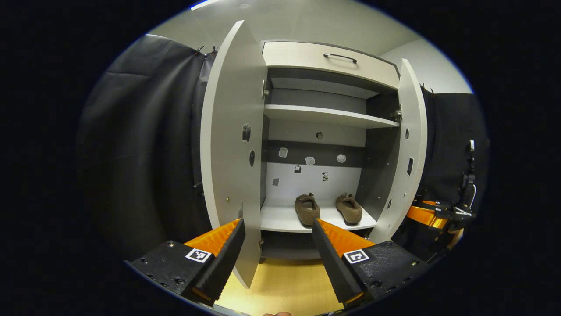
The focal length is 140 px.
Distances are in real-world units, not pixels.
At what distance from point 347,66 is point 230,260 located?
1.783 feet

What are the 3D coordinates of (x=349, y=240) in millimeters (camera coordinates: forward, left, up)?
(86, -56, -75)

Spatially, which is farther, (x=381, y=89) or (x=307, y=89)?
(x=307, y=89)

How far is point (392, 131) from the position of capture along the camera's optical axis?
15.08 inches

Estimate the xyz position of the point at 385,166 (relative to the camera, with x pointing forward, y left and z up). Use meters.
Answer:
(0.422, -0.401, -0.028)

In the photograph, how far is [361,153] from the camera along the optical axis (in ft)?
2.08

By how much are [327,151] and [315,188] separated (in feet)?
0.72

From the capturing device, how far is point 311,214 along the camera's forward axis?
43.0 centimetres

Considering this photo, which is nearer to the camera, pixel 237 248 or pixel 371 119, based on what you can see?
pixel 237 248

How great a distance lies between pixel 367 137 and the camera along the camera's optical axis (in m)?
0.60

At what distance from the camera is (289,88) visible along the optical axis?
603 millimetres

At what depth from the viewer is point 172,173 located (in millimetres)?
554

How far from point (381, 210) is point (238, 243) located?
1.721ft

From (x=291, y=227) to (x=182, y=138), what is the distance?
69.3 cm

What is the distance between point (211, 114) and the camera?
12.3 cm

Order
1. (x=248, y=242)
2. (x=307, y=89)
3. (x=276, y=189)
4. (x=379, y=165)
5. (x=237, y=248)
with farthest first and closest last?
(x=276, y=189)
(x=307, y=89)
(x=379, y=165)
(x=248, y=242)
(x=237, y=248)

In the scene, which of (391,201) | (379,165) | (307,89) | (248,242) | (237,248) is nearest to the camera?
(237,248)

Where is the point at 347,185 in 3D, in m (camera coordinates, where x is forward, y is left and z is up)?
(0.662, -0.351, -0.156)

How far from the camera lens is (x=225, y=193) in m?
0.17

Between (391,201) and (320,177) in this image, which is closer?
(391,201)

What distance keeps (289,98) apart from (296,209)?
567 mm

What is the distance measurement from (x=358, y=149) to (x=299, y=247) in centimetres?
60.2

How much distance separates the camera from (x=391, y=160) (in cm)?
38.9
